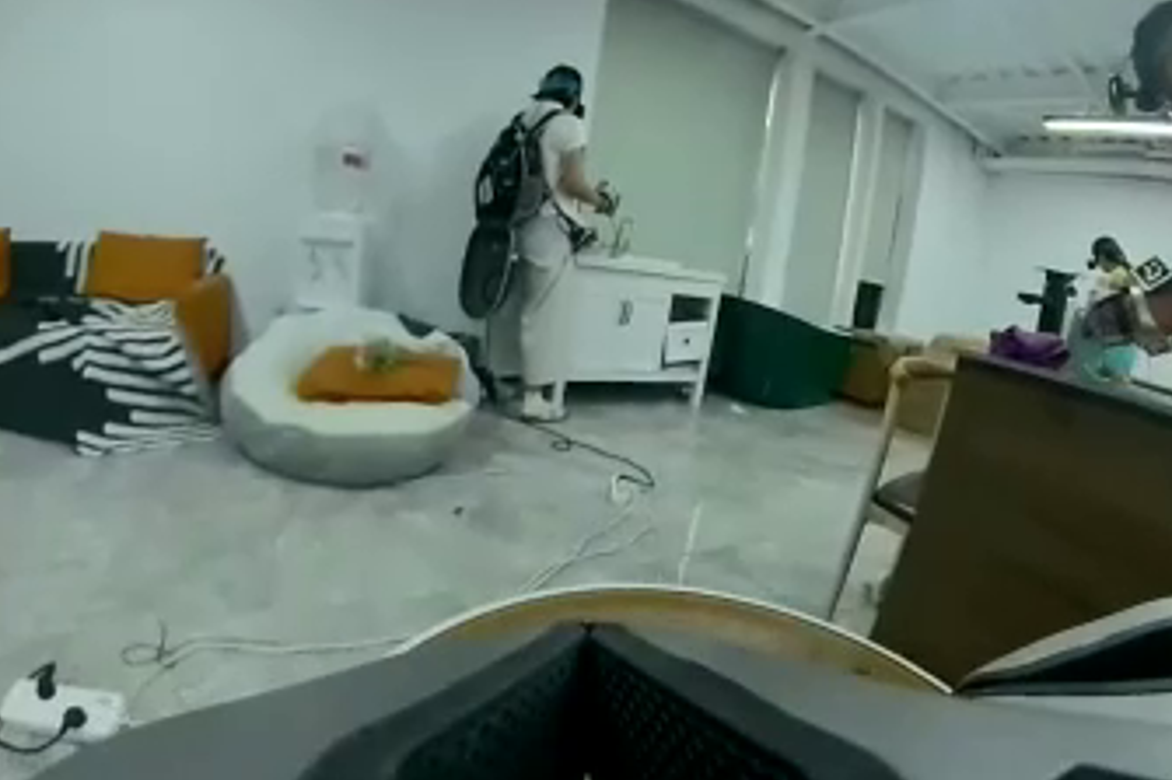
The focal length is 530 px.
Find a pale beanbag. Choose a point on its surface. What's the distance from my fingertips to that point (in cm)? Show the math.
Where the fingertips would meet: pixel (619, 607), depth ≈ 11.0 cm
Pale beanbag: pixel (348, 449), depth ≈ 150.5 cm
Forward = object depth − fingertip depth = 150.5 − 11.0 = 139.5 cm
Right of the fingertips ≈ -71.6 cm
Down from the fingertips ≈ 20.2 cm
Distance = √(forward² + right² + down²) = √(139.5² + (-71.6)² + 20.2²) = 158.1 cm
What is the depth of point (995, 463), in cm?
66.8
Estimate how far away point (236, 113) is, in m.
2.018
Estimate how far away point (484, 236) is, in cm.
226.5
